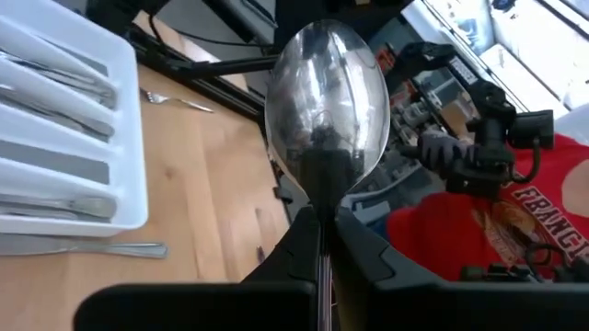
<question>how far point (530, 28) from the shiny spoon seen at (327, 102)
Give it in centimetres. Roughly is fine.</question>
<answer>501 cm</answer>
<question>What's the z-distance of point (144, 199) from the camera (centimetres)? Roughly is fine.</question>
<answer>32 cm</answer>
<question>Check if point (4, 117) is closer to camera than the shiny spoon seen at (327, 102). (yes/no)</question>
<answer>no</answer>
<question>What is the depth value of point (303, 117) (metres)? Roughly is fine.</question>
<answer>0.10 m</answer>
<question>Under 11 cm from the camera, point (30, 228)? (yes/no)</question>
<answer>no</answer>
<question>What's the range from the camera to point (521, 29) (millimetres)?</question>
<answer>3843 mm</answer>
